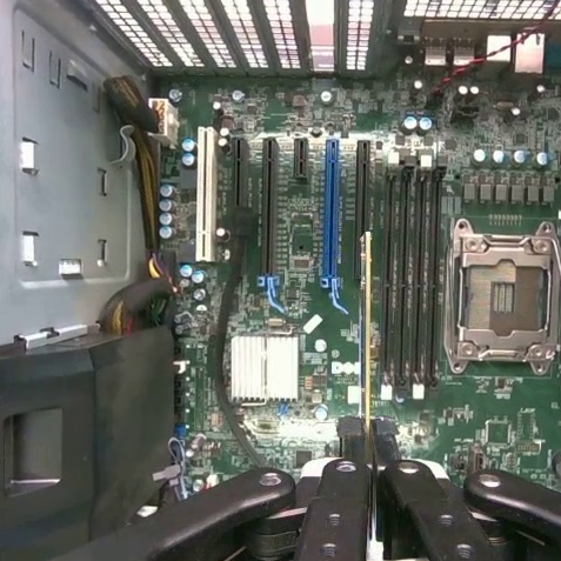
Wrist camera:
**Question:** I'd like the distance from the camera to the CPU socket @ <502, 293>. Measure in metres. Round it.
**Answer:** 0.31 m

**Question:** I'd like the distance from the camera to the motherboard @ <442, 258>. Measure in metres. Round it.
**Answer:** 0.31 m

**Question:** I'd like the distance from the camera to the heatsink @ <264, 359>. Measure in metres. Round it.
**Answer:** 0.31 m

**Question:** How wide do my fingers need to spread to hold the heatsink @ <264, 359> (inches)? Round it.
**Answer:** 2 in

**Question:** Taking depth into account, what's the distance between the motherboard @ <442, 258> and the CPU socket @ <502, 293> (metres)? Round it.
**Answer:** 0.05 m

